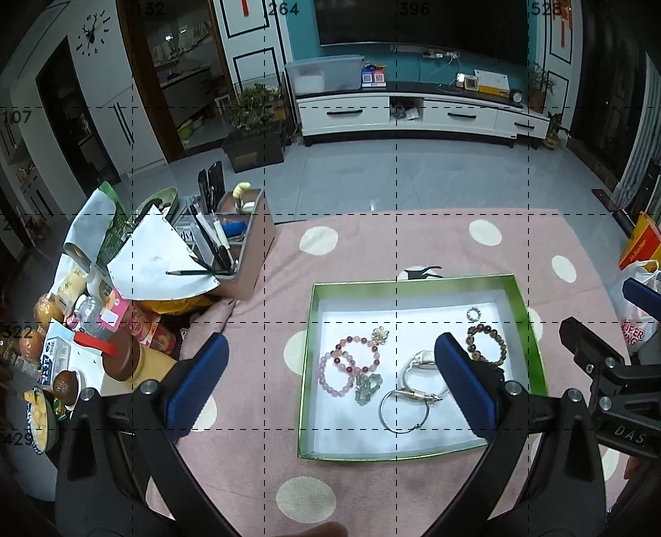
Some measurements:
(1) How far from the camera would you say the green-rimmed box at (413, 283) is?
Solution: 298 mm
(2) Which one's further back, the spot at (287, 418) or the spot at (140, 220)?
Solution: the spot at (140, 220)
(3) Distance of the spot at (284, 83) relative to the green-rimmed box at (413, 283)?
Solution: 1864 mm
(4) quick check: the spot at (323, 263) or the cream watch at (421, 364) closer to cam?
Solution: the cream watch at (421, 364)
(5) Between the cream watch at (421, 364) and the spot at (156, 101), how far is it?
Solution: 2720 mm
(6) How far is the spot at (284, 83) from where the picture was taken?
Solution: 1514 mm
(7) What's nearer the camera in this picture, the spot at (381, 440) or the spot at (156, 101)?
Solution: the spot at (381, 440)
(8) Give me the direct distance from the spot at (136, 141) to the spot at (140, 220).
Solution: 2362 mm
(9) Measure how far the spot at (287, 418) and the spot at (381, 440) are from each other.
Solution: 118 mm
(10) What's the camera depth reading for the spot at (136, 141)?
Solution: 1753 mm
